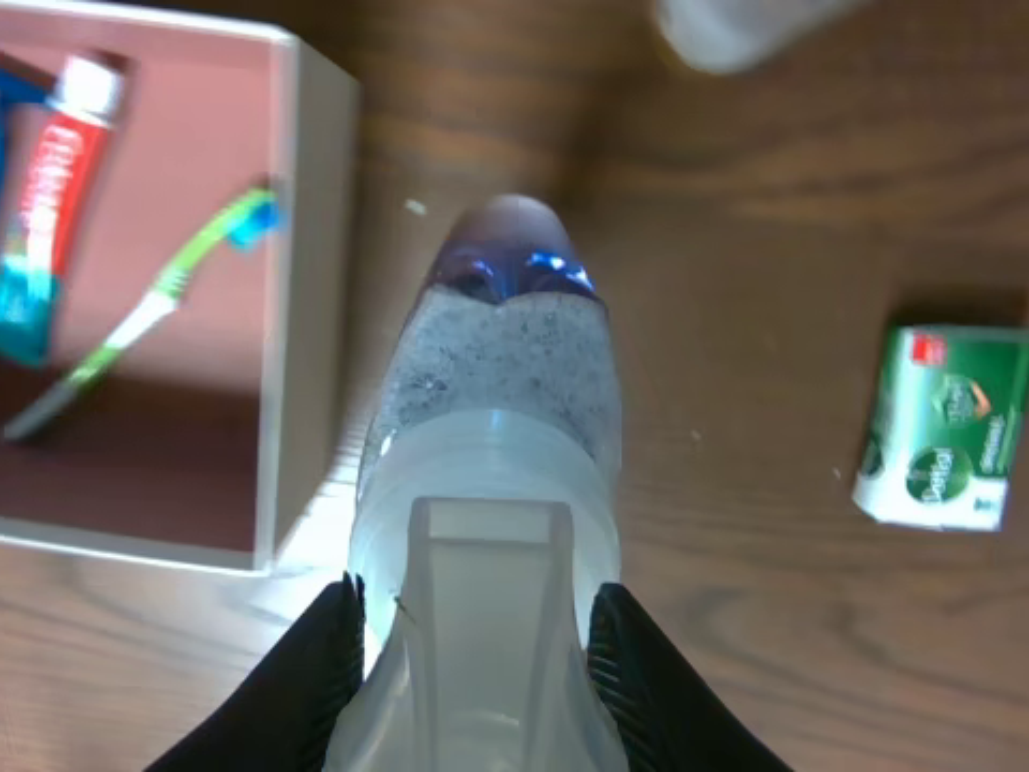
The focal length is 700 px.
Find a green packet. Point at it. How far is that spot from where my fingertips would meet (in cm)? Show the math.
Where the fingertips would meet: pixel (476, 638), depth: about 9.5 cm
Green packet: pixel (959, 372), depth: about 28.5 cm
Ahead = object depth - fingertip depth = 28.5 - 9.5 = 19.0 cm
Right of the fingertips: about 19.9 cm
Down from the fingertips: about -3.9 cm
Distance = sqrt(ahead^2 + right^2 + down^2) = sqrt(19.0^2 + 19.9^2 + (-3.9)^2) = 27.8 cm
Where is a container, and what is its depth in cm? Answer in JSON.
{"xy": [172, 474], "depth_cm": 33.2}
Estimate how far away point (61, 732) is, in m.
0.400
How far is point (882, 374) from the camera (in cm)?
30.9
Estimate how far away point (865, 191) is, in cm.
29.7
